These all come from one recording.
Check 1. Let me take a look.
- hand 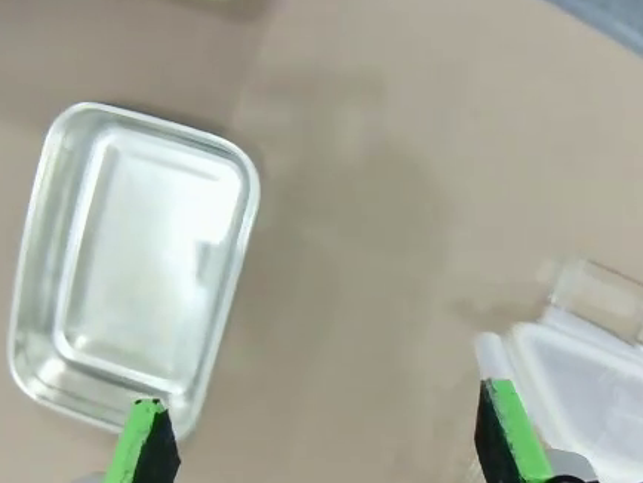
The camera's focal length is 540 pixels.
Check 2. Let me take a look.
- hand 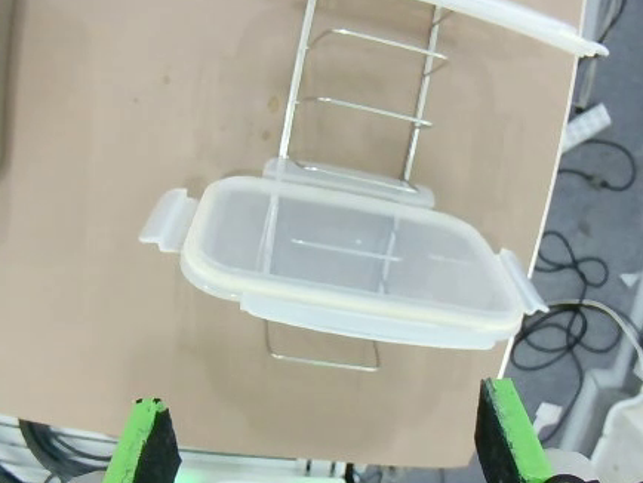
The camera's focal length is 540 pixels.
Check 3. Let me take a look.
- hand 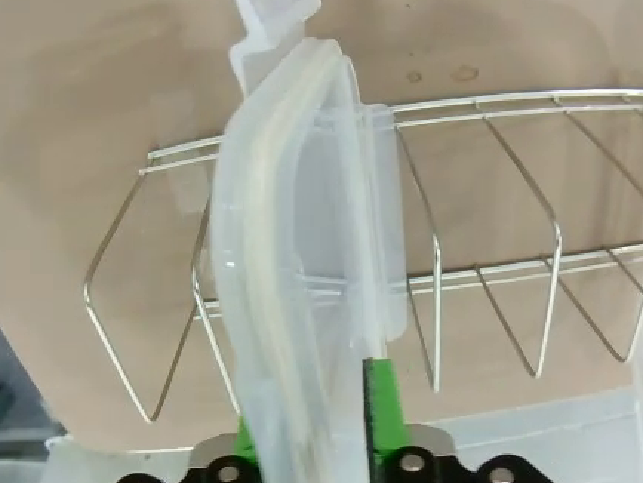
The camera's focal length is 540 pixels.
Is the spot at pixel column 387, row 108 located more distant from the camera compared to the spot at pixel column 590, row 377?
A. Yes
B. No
B.
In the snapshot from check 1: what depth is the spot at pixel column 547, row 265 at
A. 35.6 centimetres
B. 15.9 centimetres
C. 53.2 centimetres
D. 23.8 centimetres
A.
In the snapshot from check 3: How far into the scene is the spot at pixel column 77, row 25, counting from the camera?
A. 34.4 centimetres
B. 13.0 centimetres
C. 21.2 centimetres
C.
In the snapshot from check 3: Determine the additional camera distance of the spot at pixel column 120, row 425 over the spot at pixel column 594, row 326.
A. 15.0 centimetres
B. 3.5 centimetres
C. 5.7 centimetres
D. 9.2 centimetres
C.
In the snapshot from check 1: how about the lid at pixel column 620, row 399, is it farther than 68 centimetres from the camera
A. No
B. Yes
A.
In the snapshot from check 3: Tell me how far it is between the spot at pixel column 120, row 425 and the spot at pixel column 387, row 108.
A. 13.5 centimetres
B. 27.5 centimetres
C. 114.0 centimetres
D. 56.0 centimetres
B.
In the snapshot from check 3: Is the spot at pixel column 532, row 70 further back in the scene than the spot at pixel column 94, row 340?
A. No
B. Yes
A.
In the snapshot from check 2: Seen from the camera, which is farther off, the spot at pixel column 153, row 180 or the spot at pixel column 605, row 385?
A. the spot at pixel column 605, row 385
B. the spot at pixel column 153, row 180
A.
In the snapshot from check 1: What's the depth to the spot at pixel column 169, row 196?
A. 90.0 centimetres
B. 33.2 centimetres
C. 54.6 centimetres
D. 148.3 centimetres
B.
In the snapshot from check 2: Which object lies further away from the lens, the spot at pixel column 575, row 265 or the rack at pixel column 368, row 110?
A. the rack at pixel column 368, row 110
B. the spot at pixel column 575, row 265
B.
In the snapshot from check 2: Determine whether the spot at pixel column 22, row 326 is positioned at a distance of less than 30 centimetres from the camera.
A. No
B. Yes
A.
